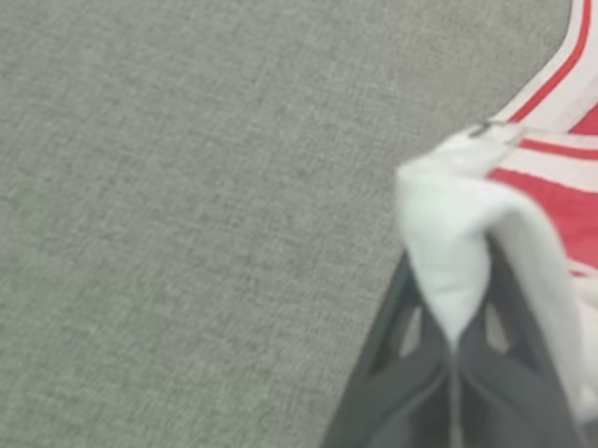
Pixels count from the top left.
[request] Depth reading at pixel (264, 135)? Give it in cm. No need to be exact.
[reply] 23cm
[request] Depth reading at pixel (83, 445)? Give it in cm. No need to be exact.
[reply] 18cm
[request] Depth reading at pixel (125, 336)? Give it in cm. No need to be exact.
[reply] 19cm
